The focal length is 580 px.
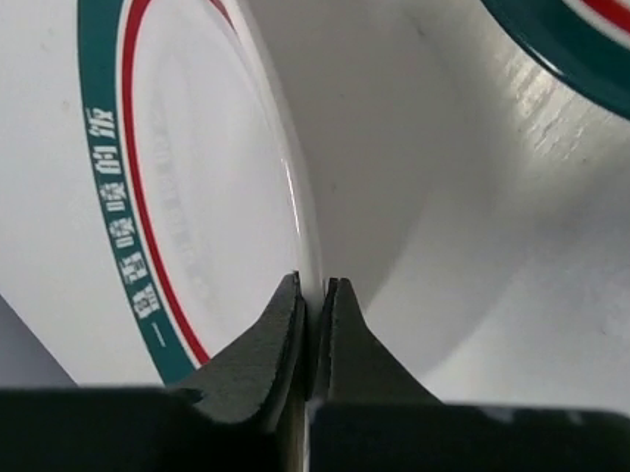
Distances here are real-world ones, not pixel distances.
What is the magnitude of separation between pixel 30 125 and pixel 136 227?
0.381ft

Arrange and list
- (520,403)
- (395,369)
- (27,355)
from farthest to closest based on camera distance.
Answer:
1. (27,355)
2. (520,403)
3. (395,369)

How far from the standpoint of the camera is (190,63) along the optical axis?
209mm

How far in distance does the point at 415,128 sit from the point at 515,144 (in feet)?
0.115

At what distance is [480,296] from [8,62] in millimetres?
273

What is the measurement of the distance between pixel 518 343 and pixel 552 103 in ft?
0.278

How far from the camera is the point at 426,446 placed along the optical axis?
0.032 meters

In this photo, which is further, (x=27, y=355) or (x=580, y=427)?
(x=27, y=355)

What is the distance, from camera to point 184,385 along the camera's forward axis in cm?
8.1

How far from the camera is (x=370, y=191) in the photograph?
21.7cm

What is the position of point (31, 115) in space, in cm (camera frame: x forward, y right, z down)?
(31.5, -15.3, -6.5)

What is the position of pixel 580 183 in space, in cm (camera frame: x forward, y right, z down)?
(17.7, 8.4, -1.7)

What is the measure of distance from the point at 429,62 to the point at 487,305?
88 millimetres

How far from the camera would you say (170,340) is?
0.254 meters

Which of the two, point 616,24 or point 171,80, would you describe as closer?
point 616,24

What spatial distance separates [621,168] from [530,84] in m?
0.038

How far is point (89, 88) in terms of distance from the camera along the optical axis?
0.788ft

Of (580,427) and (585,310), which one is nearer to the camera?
(580,427)

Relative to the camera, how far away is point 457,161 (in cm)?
19.6

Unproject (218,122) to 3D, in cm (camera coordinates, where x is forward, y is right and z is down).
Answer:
(21.7, -3.6, -4.3)

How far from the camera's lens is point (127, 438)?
3.3 centimetres

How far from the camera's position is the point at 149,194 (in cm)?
24.7

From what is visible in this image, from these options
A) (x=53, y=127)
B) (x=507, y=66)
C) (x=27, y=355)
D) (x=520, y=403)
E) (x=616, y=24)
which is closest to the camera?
(x=616, y=24)
